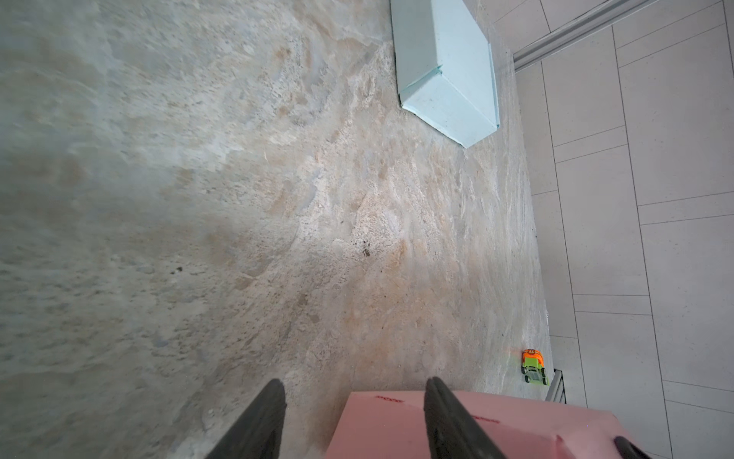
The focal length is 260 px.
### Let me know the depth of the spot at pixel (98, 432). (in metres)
0.085 m

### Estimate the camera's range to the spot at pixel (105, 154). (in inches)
3.6 in

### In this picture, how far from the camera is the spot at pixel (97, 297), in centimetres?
8.8 cm

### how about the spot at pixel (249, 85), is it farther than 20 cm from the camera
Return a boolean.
False

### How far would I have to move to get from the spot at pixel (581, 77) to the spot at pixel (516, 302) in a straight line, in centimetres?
52.7 cm

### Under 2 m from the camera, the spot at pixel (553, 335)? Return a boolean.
True

